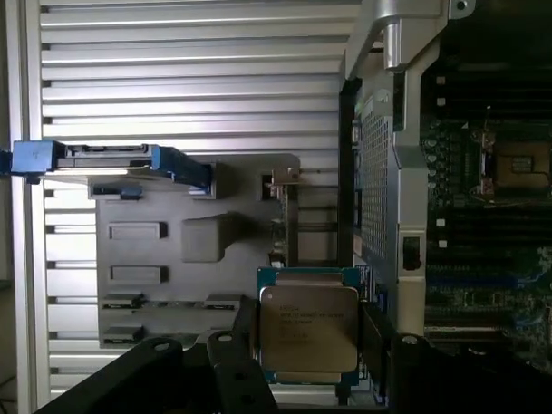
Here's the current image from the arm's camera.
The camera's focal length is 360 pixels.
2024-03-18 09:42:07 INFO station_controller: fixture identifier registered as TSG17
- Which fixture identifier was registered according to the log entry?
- The registered fixture identifier is TSG17.
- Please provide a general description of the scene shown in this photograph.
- The photograph looks down on a work surface of ribbed metal, on which a grey plate with various fixtures is mounted. Dark gripper fingers appear at the bottom around a processor, and a blue clamp-like fixture stands at the left. On the right, a metal computer chassis contains a dark circuit board with a processor socket.
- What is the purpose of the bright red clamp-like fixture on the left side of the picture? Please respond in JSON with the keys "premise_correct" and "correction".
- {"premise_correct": false, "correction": "The clamp-like fixture on the left is blue, not red, and its purpose cannot be determined from the photograph alone."}
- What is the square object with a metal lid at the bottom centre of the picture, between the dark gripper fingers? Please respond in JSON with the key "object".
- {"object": "computer processor (CPU)"}
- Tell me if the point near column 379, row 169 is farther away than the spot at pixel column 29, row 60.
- No
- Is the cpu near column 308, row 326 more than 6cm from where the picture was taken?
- Yes
